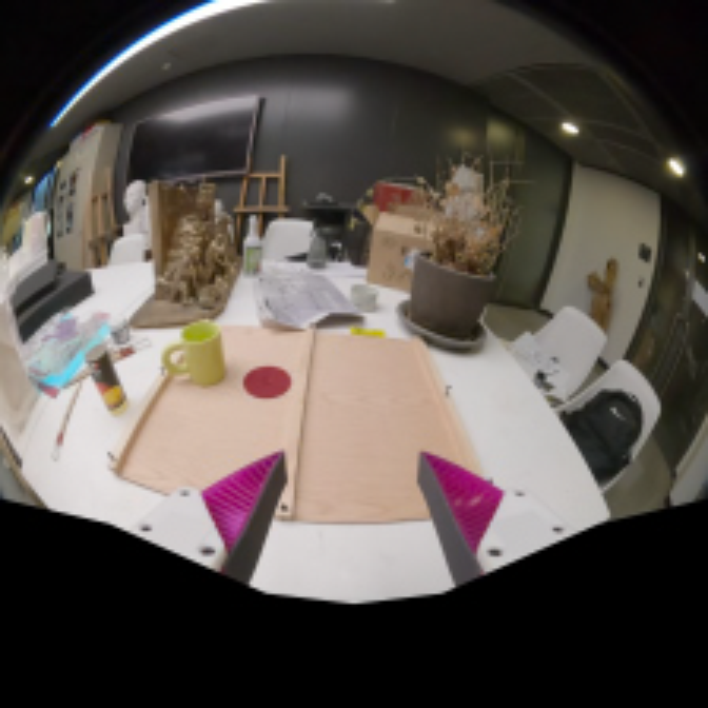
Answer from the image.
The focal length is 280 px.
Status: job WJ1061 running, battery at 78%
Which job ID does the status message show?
The status message shows job WJ1061.
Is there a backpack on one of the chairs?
Yes, a black one.
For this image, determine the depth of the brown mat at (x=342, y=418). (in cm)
Around 44.6 centimeters.
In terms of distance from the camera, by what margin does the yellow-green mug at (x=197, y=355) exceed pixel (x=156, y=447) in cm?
Estimated 9.3 centimeters.
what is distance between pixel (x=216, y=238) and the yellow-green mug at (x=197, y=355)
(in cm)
About 47.9 centimeters.
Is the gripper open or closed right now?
It's open.
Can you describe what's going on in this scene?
A gripper with magenta pads reaches over a white table in what looks like an art studio. On the table are a wooden board, a mug, a red circle, papers, a brown sculpture and a pot of dried plants. White chairs, wooden easels and a dark wall with a screen are visible around it.
